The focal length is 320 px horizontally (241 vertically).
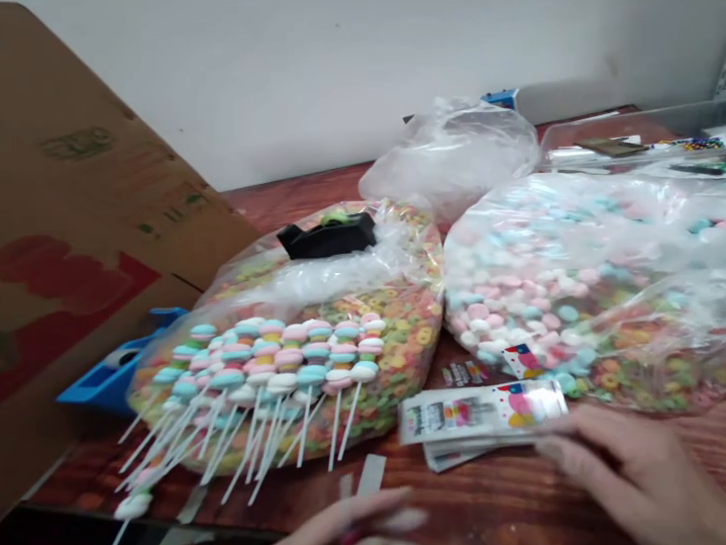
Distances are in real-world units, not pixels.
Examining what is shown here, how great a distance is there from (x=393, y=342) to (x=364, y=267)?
5.81 inches

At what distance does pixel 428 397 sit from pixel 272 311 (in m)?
0.260

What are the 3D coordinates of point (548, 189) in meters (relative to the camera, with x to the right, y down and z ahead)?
(0.259, -0.154, 0.389)

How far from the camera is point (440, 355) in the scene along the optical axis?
46.7 centimetres

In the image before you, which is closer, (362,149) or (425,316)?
(425,316)

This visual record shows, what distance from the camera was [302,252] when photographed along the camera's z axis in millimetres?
560

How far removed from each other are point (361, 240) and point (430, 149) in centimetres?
21.0

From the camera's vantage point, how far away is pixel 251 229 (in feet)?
2.995

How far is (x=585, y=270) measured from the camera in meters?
0.353

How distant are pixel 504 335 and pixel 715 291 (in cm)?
23.5

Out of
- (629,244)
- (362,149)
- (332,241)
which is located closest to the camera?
(629,244)

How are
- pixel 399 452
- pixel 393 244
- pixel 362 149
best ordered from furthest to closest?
pixel 362 149 → pixel 393 244 → pixel 399 452

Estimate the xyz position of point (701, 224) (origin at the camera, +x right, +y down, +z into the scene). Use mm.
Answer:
(422, -74, 299)

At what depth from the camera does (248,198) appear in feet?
4.357

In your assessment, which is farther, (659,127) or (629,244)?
(659,127)

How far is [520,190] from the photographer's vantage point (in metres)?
0.404

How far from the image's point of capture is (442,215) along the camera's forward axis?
575mm

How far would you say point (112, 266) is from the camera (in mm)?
659

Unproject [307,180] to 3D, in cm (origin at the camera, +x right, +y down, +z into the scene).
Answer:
(-19.4, -44.0, 118.9)

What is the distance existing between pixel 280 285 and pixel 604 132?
831mm

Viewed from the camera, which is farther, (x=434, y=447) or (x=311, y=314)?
(x=311, y=314)

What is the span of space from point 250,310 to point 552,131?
811mm

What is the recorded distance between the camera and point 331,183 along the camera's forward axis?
1103 millimetres
